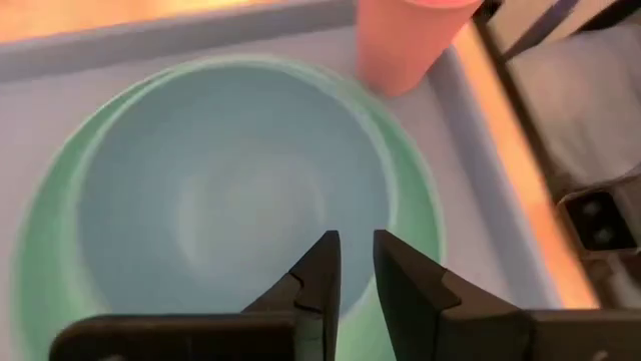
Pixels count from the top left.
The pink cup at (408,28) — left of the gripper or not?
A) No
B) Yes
A) No
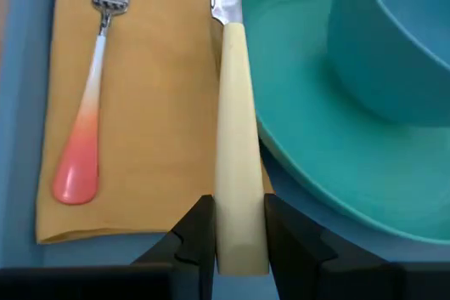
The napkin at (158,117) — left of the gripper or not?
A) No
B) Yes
B) Yes
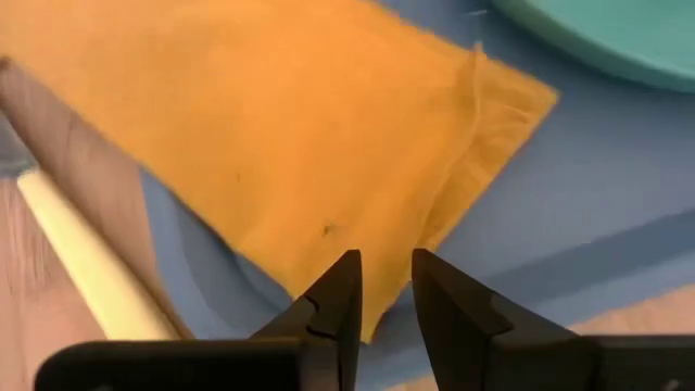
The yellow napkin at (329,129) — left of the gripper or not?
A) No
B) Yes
B) Yes
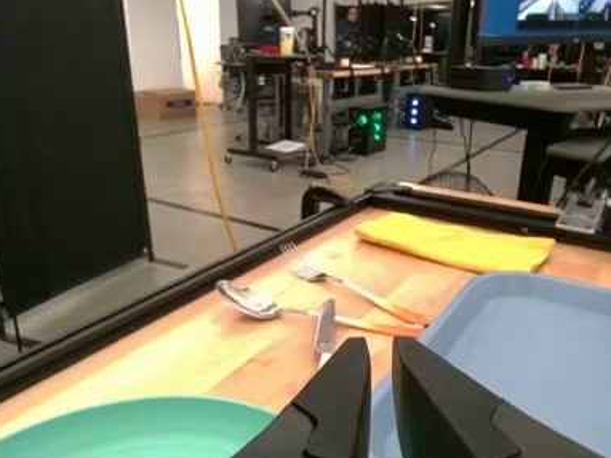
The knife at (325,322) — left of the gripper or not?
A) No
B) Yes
B) Yes
